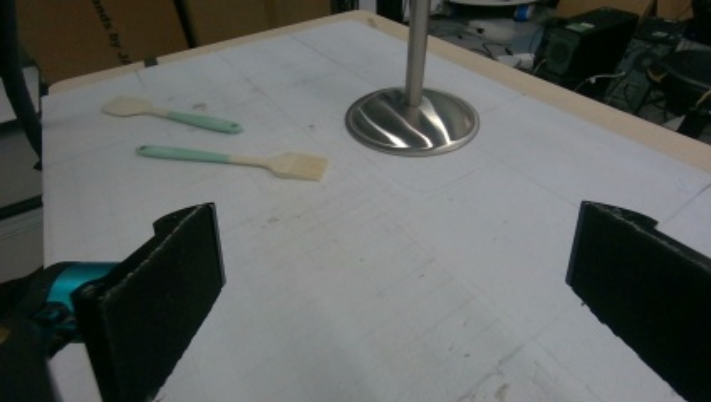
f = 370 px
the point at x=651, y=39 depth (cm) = 128.6
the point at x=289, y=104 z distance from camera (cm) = 44.4
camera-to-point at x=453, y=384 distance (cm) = 19.8
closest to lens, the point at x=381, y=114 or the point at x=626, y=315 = point at x=626, y=315
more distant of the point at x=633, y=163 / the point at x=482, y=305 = point at x=633, y=163
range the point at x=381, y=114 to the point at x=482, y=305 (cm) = 23.8
